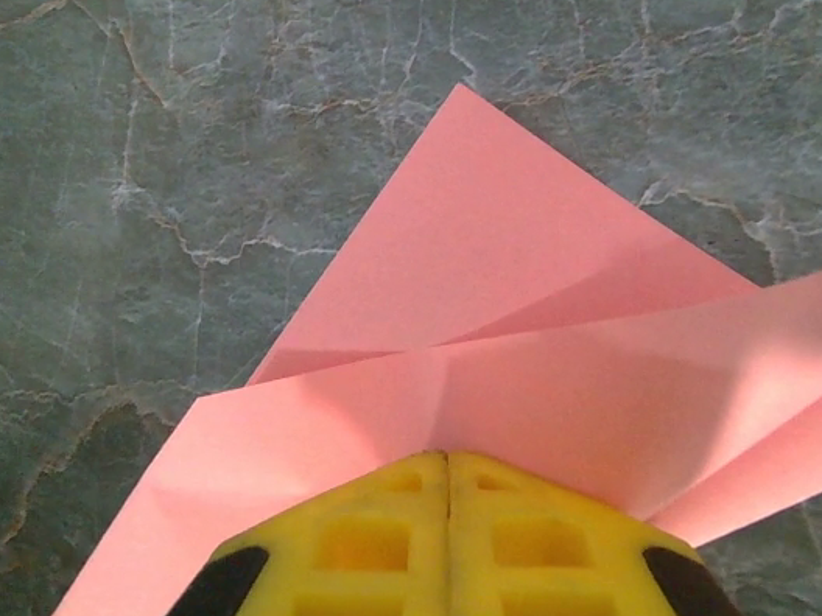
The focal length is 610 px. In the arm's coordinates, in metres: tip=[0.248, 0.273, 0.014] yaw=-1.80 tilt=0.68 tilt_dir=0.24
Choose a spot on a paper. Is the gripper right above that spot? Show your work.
Paper: at (526, 322)
Spot straight below the gripper: (460, 481)
Offset right in the picture ≈ 0.012 m
Offset up in the picture ≈ 0.023 m
Picture right, in the arm's axes = (cos(yaw), sin(yaw)) = (cos(-1.80), sin(-1.80)) = (-0.227, -0.974)
Picture up, in the arm's axes = (-sin(yaw), cos(yaw)) = (0.974, -0.227)
Move = offset right * picture right + offset up * picture up = 0.012 * (-0.227, -0.974) + 0.023 * (0.974, -0.227) = (0.020, -0.017) m
Goal = tip + move = (0.248, 0.273) + (0.020, -0.017) = (0.268, 0.256) m
Length of the move = sqrt(0.020^2 + (-0.017)^2) = 0.026 m
Lined up (within 0.02 m)? 0.026 >= 0.02, so no
